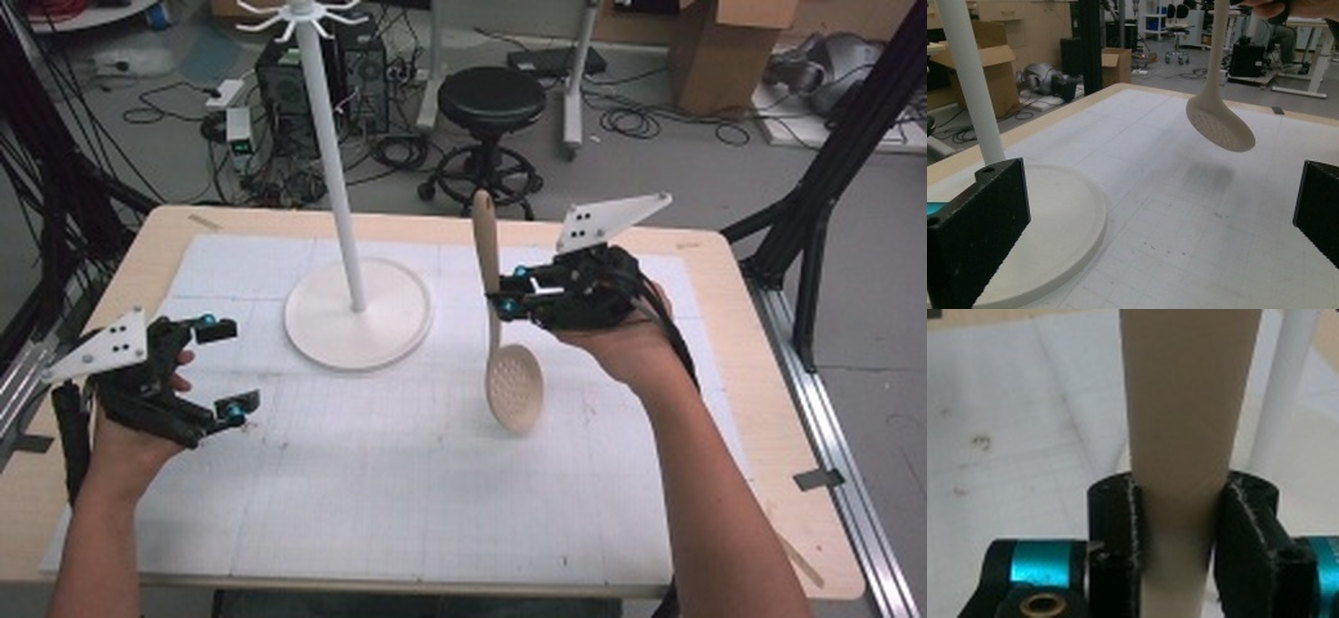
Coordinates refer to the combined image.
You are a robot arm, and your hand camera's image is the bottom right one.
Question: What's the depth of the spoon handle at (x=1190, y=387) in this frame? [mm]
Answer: 80 millimetres.

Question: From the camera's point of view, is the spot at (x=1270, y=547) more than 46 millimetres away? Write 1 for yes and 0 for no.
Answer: 1

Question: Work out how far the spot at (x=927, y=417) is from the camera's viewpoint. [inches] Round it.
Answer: 18 inches.

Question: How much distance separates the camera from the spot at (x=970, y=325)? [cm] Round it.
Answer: 60 centimetres.

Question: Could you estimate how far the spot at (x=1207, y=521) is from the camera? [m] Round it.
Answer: 0.10 metres.

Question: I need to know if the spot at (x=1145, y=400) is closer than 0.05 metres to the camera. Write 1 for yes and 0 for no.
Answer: 0

